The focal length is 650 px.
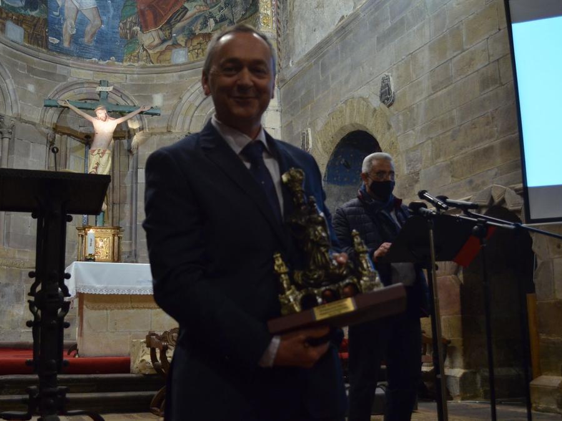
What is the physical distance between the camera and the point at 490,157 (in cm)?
648

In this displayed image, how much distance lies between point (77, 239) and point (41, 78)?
9.99 ft

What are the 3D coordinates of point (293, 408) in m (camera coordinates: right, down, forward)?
(0.02, 0.37, 1.21)

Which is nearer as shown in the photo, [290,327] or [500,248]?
[290,327]

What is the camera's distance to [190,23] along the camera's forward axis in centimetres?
1278

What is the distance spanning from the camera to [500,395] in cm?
671

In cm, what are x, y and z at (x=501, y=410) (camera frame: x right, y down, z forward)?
(187, 170, 565)

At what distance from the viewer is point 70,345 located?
8345 mm

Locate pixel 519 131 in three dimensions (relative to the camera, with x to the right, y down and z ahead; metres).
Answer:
(1.74, -0.58, 4.86)

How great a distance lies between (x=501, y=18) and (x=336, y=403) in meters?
6.06

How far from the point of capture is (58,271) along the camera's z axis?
3.45 meters

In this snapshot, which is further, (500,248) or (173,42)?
(173,42)

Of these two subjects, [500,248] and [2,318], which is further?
[2,318]

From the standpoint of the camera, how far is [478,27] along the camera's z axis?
676cm

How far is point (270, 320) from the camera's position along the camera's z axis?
44.9 inches

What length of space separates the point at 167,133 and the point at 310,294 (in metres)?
11.5

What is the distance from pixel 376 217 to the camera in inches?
134

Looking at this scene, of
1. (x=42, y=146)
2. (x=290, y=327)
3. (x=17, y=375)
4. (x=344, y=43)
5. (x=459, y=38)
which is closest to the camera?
(x=290, y=327)

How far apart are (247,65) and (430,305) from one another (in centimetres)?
230

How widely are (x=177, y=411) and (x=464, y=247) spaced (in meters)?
2.61

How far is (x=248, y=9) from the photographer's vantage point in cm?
1192

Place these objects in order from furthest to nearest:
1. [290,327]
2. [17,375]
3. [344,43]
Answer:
[344,43], [17,375], [290,327]

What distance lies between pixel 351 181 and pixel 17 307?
19.0ft
